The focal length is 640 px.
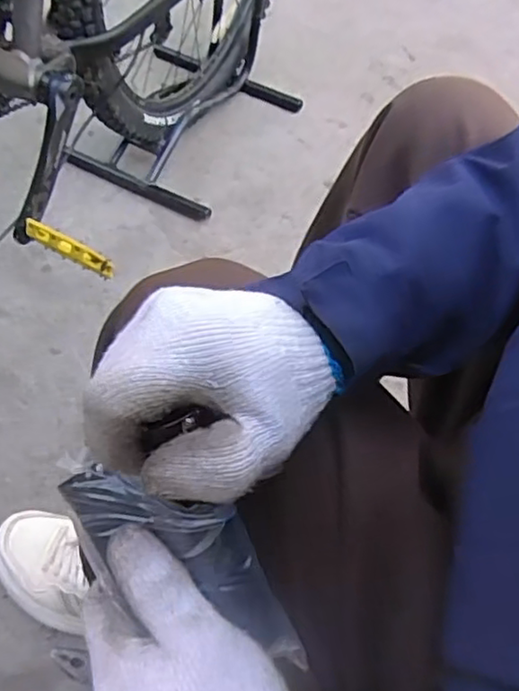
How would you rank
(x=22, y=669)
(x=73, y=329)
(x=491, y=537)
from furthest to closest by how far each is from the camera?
(x=73, y=329) → (x=22, y=669) → (x=491, y=537)

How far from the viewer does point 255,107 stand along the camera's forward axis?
1259 mm

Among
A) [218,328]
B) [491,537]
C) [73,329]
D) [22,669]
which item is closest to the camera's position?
[491,537]

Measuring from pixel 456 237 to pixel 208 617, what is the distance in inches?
8.95

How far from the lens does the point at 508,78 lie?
4.535 feet

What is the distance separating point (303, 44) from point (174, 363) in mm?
1279

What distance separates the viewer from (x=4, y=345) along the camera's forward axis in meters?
0.931

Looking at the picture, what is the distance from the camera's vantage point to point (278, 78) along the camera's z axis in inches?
50.97

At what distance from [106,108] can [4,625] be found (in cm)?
71.2

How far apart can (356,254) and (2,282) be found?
0.800 m

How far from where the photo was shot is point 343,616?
0.334m

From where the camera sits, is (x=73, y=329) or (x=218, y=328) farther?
(x=73, y=329)

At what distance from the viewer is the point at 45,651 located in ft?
2.389

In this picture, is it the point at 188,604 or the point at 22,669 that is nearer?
the point at 188,604

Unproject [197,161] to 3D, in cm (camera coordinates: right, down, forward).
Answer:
(-12.1, -33.8, 116.2)

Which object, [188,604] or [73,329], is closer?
[188,604]

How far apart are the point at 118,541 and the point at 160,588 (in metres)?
0.029

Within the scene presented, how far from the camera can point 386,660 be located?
332mm

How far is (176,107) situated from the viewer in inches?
45.53

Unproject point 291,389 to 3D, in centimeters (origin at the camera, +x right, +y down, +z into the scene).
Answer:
(1.2, 2.0, 29.9)

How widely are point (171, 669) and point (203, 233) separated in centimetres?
87.2

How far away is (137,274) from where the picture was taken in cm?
101.0

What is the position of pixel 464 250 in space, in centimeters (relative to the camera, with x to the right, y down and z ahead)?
(10.4, -5.0, 34.7)
